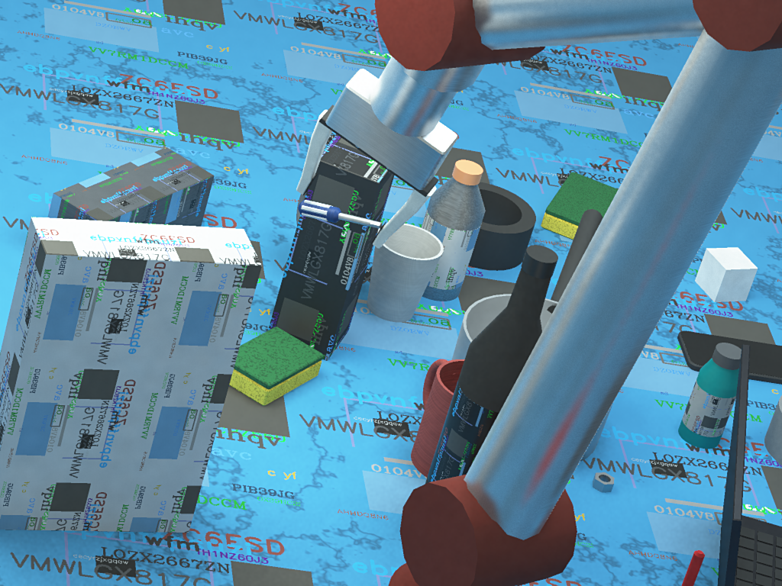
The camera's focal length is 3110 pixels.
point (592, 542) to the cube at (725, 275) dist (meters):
0.55
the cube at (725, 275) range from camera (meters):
3.44
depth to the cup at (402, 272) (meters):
3.20
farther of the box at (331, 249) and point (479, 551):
box at (331, 249)
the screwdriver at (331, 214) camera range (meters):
2.86
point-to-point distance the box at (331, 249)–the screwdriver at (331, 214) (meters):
0.23
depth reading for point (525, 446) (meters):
2.64
